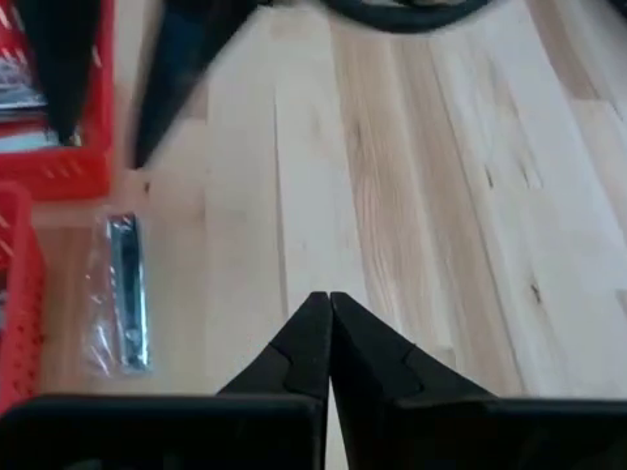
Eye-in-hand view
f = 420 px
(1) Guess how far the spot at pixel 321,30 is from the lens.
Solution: ~316 millimeters.
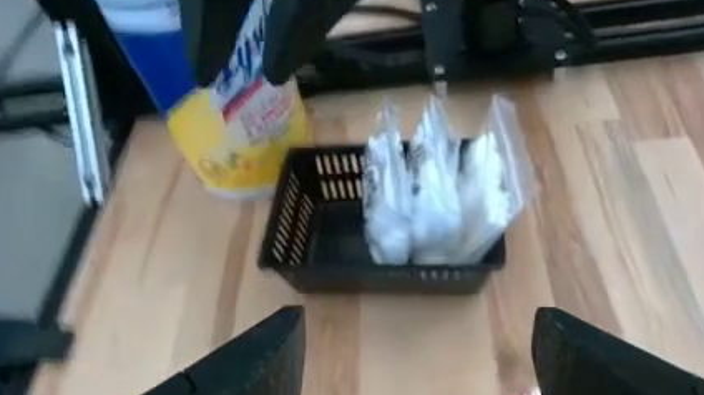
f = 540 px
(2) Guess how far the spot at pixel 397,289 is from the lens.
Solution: ~363 millimeters.
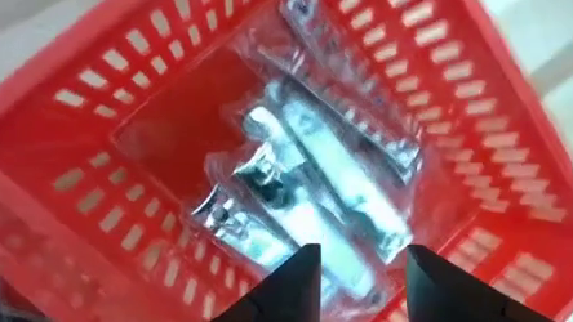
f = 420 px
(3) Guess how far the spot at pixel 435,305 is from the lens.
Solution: ~77 millimeters.
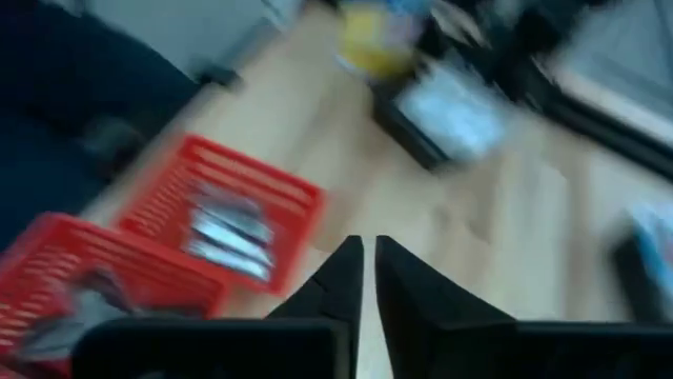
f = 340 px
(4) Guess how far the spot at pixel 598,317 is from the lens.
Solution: ~416 millimeters.
